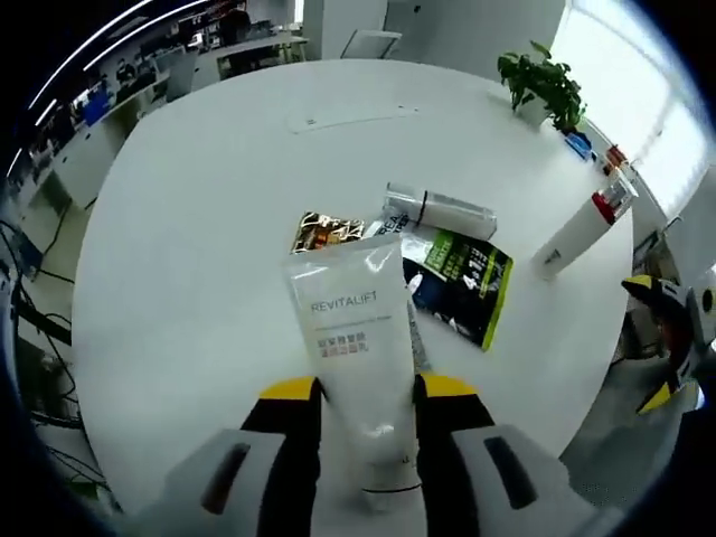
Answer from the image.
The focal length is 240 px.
Input: Depth of the spot at pixel (496, 177) minus depth of the spot at pixel (435, 388)? A rough figure will do.
Output: ~24 cm
Input: Does the spot at pixel (510, 97) lie farther from the camera than the spot at pixel (507, 374)? Answer yes or no.
Output: yes
Input: Would you say the spot at pixel (386, 219) is behind the spot at pixel (267, 145), depth-wise, from the camera's view? Answer yes or no.
Output: no
Input: How far does the camera sit from the spot at pixel (329, 243)? A rough figure will do.
Output: ~22 cm
